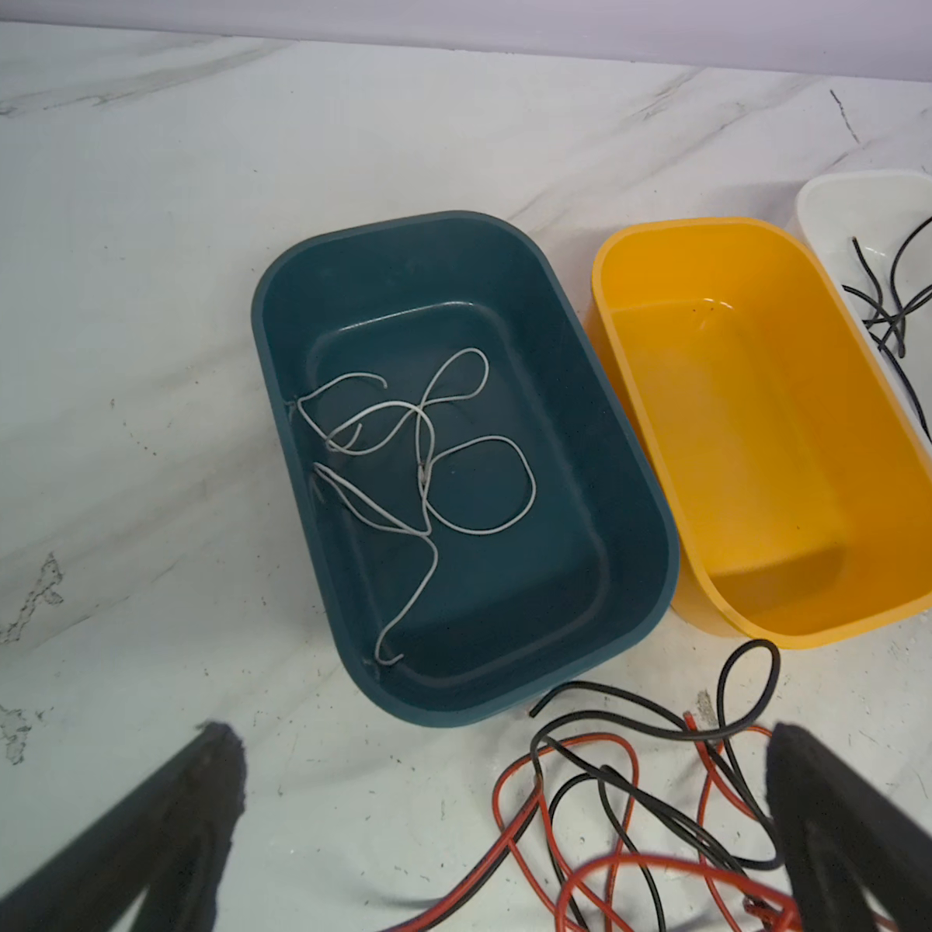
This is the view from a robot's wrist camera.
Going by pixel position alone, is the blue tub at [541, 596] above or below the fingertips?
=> above
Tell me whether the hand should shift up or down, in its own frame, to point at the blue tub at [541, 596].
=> down
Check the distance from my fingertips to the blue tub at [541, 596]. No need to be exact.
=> 203 mm
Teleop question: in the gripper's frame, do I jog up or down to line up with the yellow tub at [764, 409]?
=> down
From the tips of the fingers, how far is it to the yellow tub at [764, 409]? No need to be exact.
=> 340 mm
